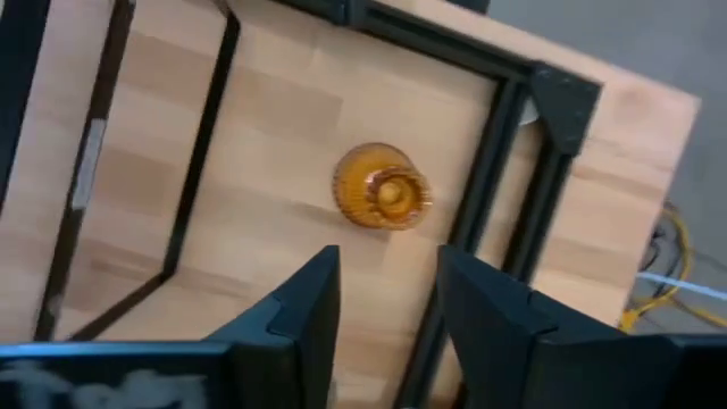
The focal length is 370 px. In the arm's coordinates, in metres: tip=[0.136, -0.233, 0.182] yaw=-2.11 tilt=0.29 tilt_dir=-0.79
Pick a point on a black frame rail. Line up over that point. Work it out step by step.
Black frame rail: pixel (563, 94)
Where the gripper would land: (355, 207)
Error right in the picture ~ 0.162 m
Error up in the picture ~ 0.091 m
Picture right, in the arm's axes = (cos(yaw), sin(yaw)) = (cos(-2.11), sin(-2.11)) = (-0.513, -0.858)
Picture up, in the arm's axes = (-sin(yaw), cos(yaw)) = (0.858, -0.513)
Move = error right * picture right + error up * picture up = 0.162 * (-0.513, -0.858) + 0.091 * (0.858, -0.513) = (-0.005, -0.186) m
Goal = tip + move = (0.136, -0.233) + (-0.005, -0.186) = (0.131, -0.419) m
Distance to move = sqrt((-0.005)**2 + (-0.186)**2) = 0.186 m
Lined up to begin with (within 0.02 m)? 0.186 >= 0.02, so no
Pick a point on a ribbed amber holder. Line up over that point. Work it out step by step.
Ribbed amber holder: pixel (379, 183)
Where the gripper would land: (355, 207)
Error right in the picture ~ 0.012 m
Error up in the picture ~ 0.021 m
Picture right, in the arm's axes = (cos(yaw), sin(yaw)) = (cos(-2.11), sin(-2.11)) = (-0.513, -0.858)
Picture up, in the arm's axes = (-sin(yaw), cos(yaw)) = (0.858, -0.513)
Move = error right * picture right + error up * picture up = 0.012 * (-0.513, -0.858) + 0.021 * (0.858, -0.513) = (0.012, -0.021) m
Goal = tip + move = (0.136, -0.233) + (0.012, -0.021) = (0.148, -0.254) m
Distance to move = sqrt(0.012**2 + (-0.021)**2) = 0.024 m
Lined up to begin with (within 0.02 m)? 0.024 >= 0.02, so no
